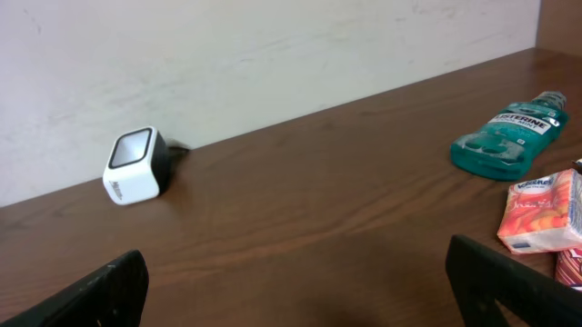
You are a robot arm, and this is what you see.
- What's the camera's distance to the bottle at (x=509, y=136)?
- About 32.3 cm.
